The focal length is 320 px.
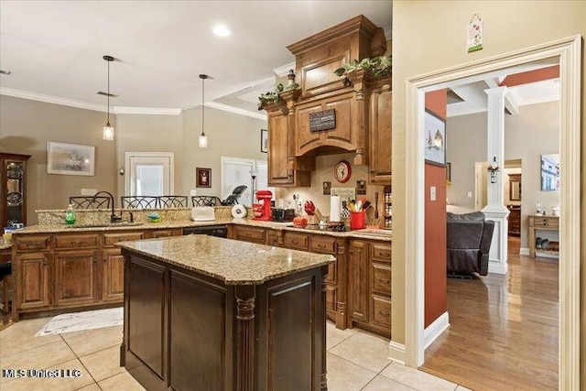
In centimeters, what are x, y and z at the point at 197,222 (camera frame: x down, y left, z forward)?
(35, 126, 429)

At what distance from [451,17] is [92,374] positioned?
3.60 meters

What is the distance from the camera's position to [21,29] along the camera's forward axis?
3.56 meters

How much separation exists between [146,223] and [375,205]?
2818 mm

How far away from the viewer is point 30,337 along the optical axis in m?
2.97

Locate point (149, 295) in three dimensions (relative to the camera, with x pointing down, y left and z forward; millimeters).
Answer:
(642, 922, 2090)

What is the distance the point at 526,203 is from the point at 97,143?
29.3 feet

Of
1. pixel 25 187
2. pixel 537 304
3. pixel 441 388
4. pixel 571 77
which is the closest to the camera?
pixel 571 77

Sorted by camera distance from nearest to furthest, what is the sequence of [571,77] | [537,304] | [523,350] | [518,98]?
[571,77] < [523,350] < [537,304] < [518,98]

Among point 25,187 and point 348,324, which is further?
point 25,187

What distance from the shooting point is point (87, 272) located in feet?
11.6

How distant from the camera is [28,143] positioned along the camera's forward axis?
228 inches

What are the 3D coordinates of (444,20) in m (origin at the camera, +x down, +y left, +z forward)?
(-1.23, -1.07, 2.29)

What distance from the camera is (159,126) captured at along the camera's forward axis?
705 cm

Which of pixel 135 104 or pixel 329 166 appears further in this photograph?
pixel 135 104

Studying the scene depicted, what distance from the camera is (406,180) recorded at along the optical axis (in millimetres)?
2490

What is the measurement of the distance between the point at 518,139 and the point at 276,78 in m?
5.48

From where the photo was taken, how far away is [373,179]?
3.26m

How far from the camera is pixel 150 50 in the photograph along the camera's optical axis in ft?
13.5

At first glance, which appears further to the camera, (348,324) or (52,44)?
(52,44)

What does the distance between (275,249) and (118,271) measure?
241cm

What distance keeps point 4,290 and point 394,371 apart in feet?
12.9

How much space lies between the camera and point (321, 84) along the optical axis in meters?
3.65
